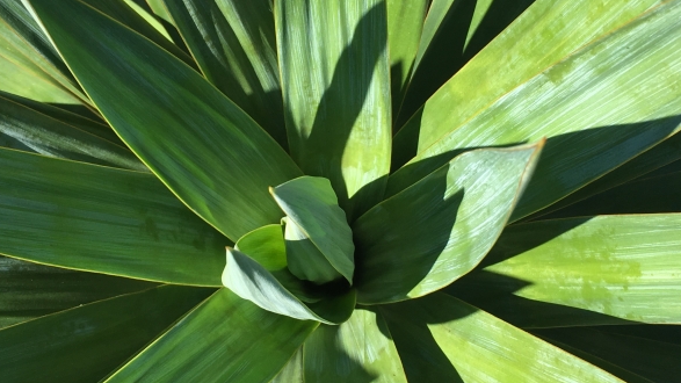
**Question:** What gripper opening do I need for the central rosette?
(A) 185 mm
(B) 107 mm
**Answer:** (B) 107 mm

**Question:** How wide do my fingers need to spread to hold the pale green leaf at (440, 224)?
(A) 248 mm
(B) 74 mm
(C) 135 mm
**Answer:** (B) 74 mm

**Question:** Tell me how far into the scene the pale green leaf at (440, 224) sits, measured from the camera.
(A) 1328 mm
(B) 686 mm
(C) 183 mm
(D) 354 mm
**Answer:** (B) 686 mm

